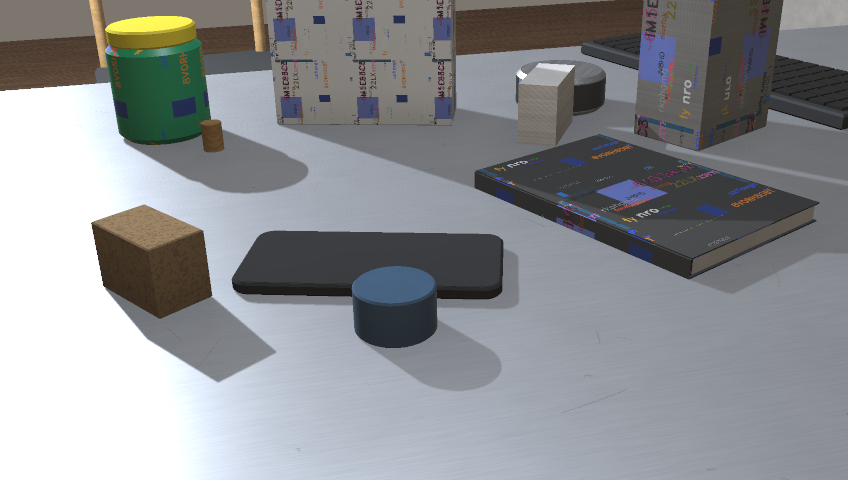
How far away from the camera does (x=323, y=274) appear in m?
0.531

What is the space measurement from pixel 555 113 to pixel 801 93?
253 mm

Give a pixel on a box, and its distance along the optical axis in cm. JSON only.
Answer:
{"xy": [152, 260], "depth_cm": 48.8}

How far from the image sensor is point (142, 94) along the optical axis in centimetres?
76.3

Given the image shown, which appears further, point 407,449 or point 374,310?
point 374,310

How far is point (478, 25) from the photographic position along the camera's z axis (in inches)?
190.58

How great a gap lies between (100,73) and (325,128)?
149.5 centimetres

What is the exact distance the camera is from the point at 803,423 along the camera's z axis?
40.2 cm

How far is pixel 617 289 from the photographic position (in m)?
0.522

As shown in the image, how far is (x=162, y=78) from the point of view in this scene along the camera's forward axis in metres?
0.760

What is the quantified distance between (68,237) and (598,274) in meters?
0.354

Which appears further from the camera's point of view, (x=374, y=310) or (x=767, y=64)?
(x=767, y=64)

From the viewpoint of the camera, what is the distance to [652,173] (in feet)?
2.149

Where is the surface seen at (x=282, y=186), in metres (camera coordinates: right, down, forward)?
(-0.108, -0.041, 0.688)

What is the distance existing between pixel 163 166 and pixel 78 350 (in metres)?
0.289

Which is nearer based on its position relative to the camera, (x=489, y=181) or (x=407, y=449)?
(x=407, y=449)

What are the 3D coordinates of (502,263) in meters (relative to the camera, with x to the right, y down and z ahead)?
(0.047, 0.014, 0.541)

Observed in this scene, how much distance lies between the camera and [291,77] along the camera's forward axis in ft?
2.670
